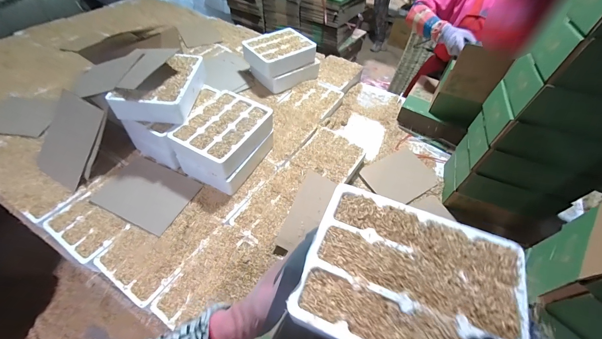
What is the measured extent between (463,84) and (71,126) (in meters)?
1.196

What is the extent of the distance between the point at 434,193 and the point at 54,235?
1.076m

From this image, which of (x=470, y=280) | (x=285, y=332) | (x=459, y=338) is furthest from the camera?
(x=285, y=332)

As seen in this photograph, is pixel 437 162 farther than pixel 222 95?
Yes

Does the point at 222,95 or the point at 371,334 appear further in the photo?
the point at 222,95

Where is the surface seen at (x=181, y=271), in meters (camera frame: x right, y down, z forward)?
(-0.276, 0.236, 0.616)

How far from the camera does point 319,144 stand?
893 mm

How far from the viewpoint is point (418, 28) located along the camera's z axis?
1018 mm

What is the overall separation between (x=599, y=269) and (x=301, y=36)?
107.5 cm

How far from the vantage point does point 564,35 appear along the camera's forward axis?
1.661ft

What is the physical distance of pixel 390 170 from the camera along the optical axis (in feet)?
3.061

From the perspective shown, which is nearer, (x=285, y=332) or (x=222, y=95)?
(x=285, y=332)

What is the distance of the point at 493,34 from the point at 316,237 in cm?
107.5

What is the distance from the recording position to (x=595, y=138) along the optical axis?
571 mm

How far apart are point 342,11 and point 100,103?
1398 millimetres

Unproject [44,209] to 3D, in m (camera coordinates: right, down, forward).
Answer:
(-0.663, 0.102, 0.686)

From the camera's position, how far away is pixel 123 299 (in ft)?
2.041

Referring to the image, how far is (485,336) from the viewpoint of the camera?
10.73 inches

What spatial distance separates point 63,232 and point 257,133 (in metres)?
0.542

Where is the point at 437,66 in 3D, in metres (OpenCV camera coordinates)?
(0.601, -0.453, 1.165)

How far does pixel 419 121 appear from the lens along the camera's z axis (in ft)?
3.284

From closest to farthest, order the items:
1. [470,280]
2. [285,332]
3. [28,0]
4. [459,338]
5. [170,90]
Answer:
1. [459,338]
2. [470,280]
3. [285,332]
4. [170,90]
5. [28,0]

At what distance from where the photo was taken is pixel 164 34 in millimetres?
938
